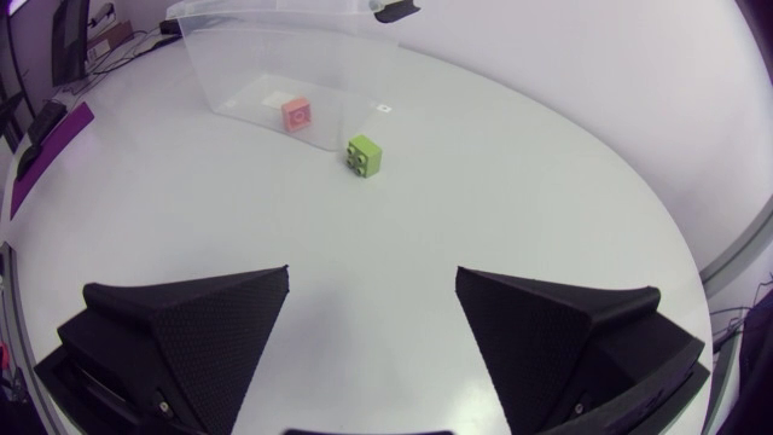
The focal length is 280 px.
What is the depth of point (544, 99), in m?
0.467
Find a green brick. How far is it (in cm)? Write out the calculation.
Location: (364, 156)
Edges: (364, 135), (364, 177)
Apparent size = 177 − 135 = 42 px
Actual size ≈ 4.3 cm
Distance from the camera = focal length × actual size / apparent size = 280 × 4.3 / 42 = 28.7 cm
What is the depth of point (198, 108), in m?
0.355
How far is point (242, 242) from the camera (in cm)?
22.7
